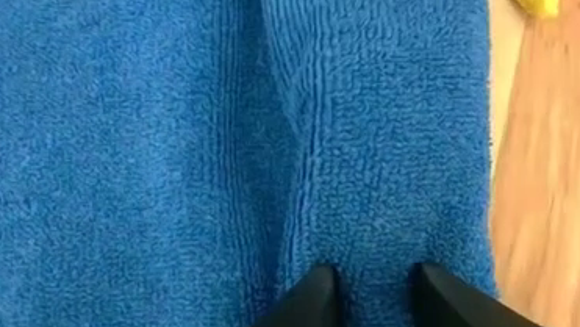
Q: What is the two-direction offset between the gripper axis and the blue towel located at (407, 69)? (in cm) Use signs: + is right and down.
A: 0.8, -4.4
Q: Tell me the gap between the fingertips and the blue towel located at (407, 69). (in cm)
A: 4.8
